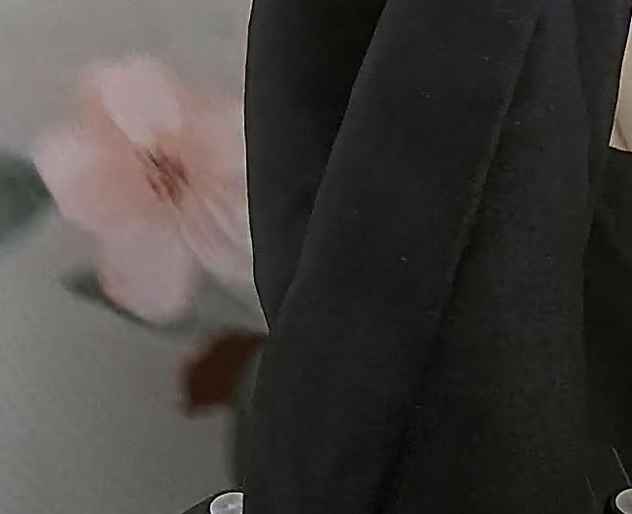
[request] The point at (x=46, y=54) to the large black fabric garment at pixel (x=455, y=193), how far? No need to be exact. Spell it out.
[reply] thirty-nine centimetres
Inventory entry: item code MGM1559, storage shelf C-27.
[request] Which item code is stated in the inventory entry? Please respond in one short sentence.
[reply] The item code stated in the entry is MGM1559.
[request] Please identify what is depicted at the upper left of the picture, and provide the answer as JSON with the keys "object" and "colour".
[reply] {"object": "flower", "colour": "pink"}
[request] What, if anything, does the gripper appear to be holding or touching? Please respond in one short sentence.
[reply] No gripper fingers can be clearly seen holding anything, although dark fabric hangs directly in front of the camera.
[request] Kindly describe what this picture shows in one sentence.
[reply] The picture shows a large piece of black fabric with soft folds in front of a blurred grey background bearing a pale pink flower and a reddish-brown leaf-like shape.
